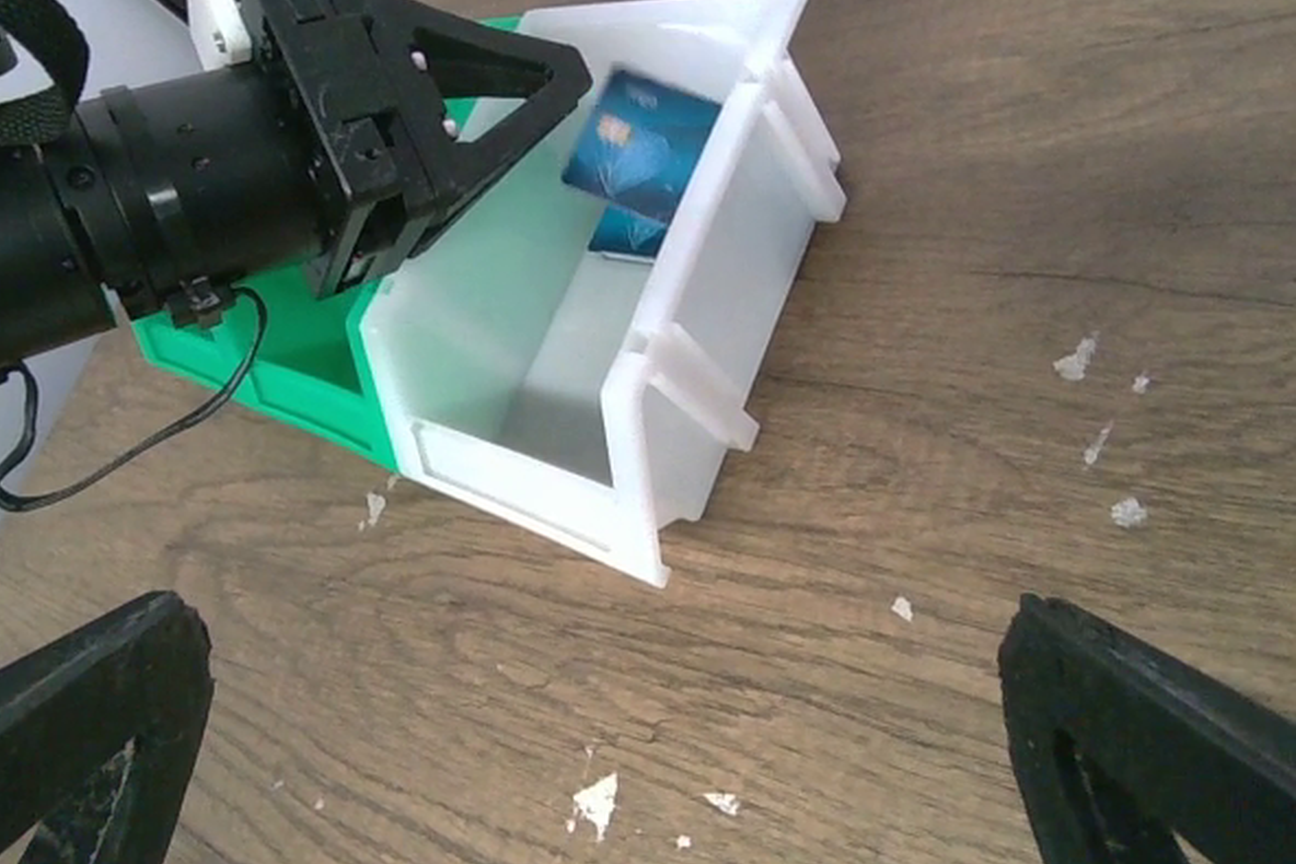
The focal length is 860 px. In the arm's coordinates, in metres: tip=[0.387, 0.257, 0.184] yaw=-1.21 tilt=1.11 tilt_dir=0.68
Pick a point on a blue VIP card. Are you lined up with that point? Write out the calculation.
Blue VIP card: pixel (646, 132)
Going straight down, the gripper lands at: (956, 789)
Gap right in the picture ≈ -0.049 m
Gap up in the picture ≈ 0.209 m
Picture right, in the arm's axes = (cos(yaw), sin(yaw)) = (cos(-1.21), sin(-1.21)) = (0.353, -0.936)
Picture up, in the arm's axes = (-sin(yaw), cos(yaw)) = (0.936, 0.353)
Move = gap right × picture right + gap up × picture up = -0.049 × (0.353, -0.936) + 0.209 × (0.936, 0.353) = (0.178, 0.120) m
New position = tip + move = (0.387, 0.257) + (0.178, 0.120) = (0.565, 0.377) m
Distance to move = √(0.178² + 0.120²) = 0.215 m
Lined up (within 0.02 m)? 0.215 ≥ 0.02, so no
